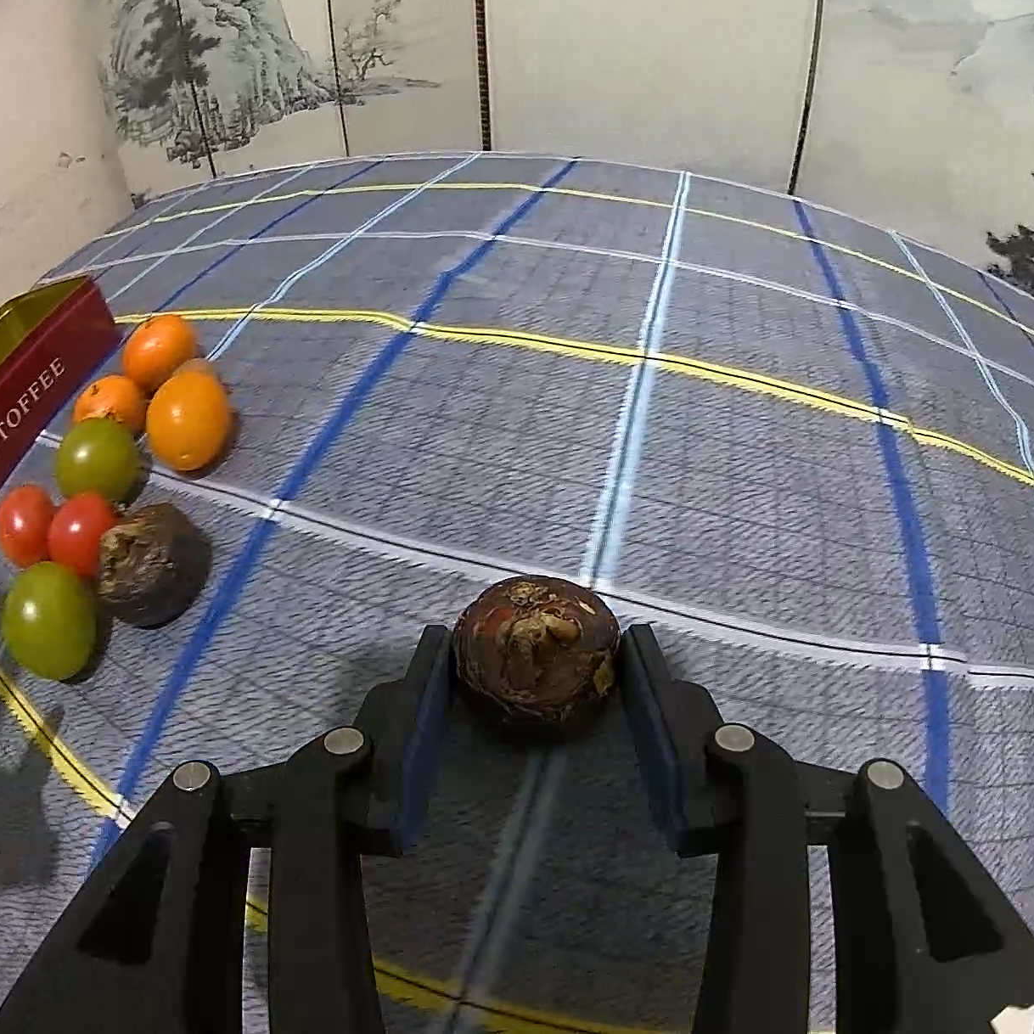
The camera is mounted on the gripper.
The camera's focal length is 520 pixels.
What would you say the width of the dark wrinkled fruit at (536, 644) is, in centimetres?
3.4 centimetres
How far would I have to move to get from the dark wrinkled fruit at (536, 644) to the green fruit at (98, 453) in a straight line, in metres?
0.171 metres
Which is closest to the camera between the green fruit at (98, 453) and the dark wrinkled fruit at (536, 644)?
the dark wrinkled fruit
